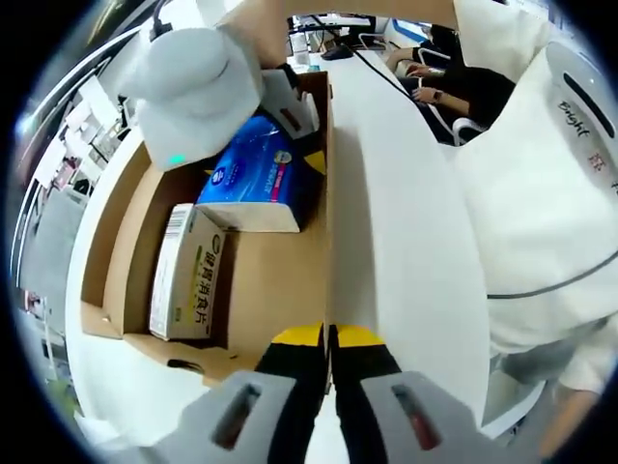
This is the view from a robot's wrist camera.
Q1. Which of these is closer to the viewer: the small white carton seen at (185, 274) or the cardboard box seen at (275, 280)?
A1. the small white carton

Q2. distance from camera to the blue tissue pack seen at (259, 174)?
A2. 16.5 centimetres

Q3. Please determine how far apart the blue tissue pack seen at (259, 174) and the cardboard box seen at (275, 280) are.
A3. 9.8 centimetres

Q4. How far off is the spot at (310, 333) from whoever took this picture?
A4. 9.3 centimetres

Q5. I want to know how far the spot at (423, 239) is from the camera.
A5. 18.6 centimetres

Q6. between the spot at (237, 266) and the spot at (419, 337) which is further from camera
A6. the spot at (237, 266)

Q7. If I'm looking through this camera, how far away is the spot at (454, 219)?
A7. 19.0 centimetres

